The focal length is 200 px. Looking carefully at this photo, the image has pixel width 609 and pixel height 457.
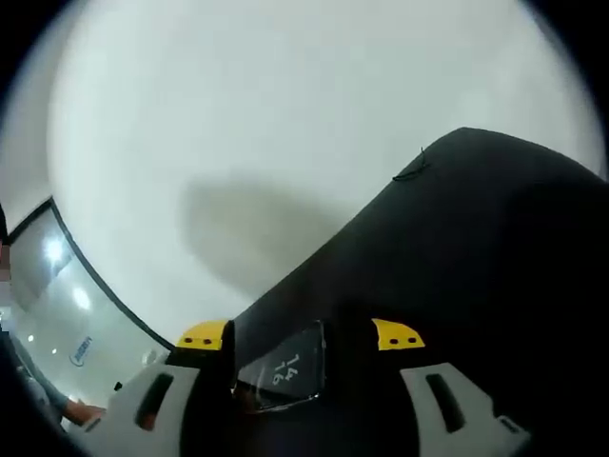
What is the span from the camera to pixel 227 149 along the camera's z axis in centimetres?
25.1

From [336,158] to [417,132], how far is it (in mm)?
110

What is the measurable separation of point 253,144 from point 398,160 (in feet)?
0.610

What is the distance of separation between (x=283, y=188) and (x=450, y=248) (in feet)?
0.714

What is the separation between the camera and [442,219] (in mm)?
114

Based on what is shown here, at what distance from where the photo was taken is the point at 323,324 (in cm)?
13.1

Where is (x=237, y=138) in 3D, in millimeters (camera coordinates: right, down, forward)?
(-88, -120, 241)

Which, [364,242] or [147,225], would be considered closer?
[364,242]

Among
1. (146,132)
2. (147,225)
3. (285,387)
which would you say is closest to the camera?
(285,387)

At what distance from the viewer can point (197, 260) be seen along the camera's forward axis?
1.243 ft

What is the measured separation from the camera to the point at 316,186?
0.259m

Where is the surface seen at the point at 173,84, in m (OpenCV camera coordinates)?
(-0.201, -0.223, 0.202)

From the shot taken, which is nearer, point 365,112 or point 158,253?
point 365,112

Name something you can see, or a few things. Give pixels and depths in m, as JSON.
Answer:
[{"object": "black phone", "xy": [281, 374], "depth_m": 0.120}]

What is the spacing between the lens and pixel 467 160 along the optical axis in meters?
0.116

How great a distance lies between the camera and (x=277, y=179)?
26.3 cm

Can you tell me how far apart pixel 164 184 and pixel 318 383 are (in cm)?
37.4

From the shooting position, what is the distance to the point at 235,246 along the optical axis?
0.337m
